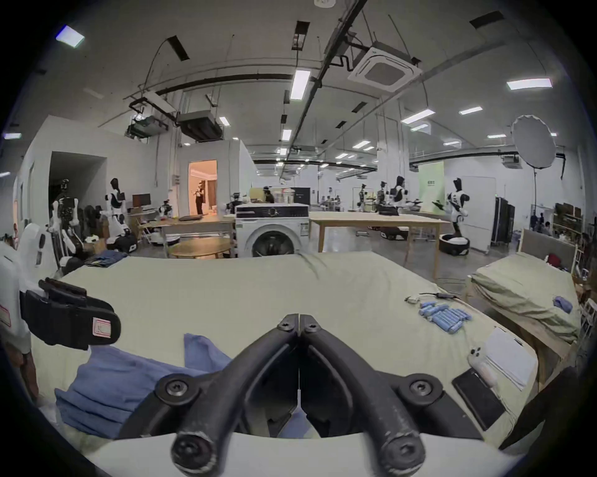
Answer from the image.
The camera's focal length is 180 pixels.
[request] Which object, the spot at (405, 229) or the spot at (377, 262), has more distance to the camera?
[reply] spot at (405, 229)
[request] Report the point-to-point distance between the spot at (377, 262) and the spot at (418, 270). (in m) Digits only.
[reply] 1.79
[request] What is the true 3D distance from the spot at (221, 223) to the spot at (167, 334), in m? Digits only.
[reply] 1.15
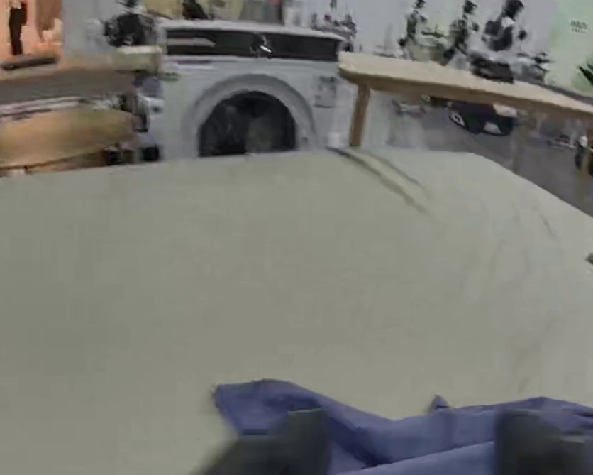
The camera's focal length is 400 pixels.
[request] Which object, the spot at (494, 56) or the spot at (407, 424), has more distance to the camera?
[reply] spot at (494, 56)
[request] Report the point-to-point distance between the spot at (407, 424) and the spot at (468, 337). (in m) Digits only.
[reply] 0.17
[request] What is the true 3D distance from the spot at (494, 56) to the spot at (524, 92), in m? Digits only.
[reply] 2.51
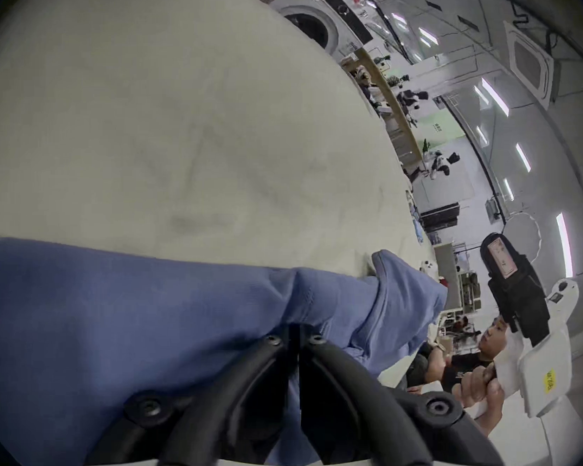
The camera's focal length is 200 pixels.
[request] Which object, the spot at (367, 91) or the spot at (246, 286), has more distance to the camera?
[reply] spot at (367, 91)
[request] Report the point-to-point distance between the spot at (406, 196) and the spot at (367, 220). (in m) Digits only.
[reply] 0.58
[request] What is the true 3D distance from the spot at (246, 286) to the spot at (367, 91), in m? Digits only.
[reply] 5.59
